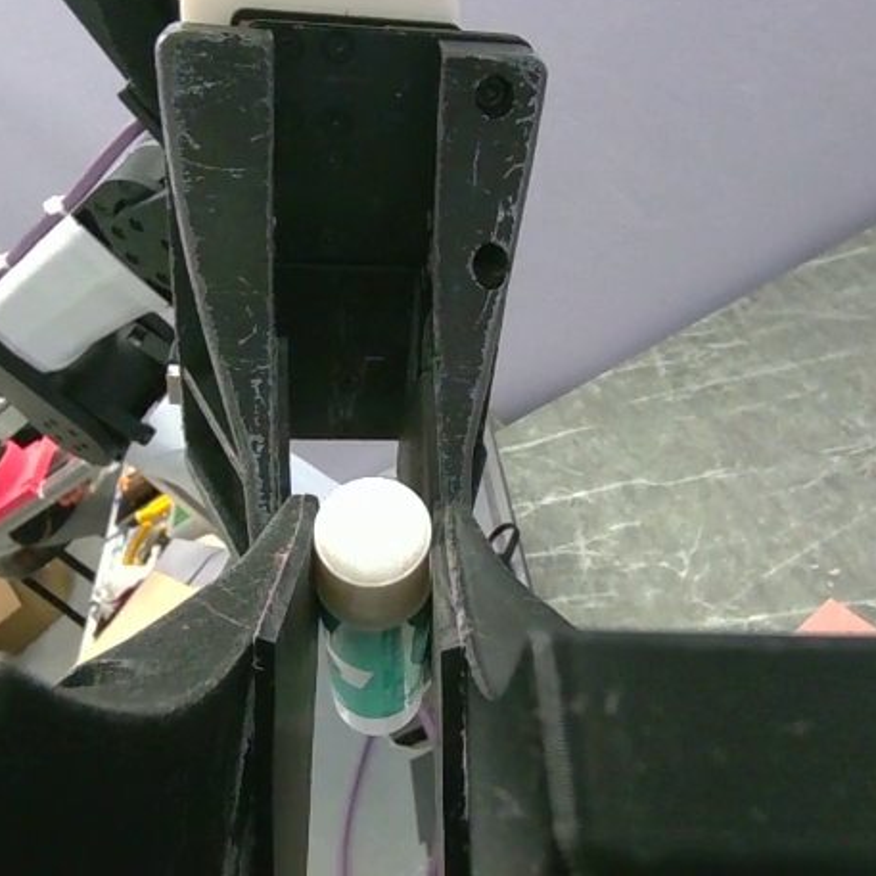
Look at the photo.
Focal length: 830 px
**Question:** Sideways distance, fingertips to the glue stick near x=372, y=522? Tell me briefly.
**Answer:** 0.1 cm to the left or so.

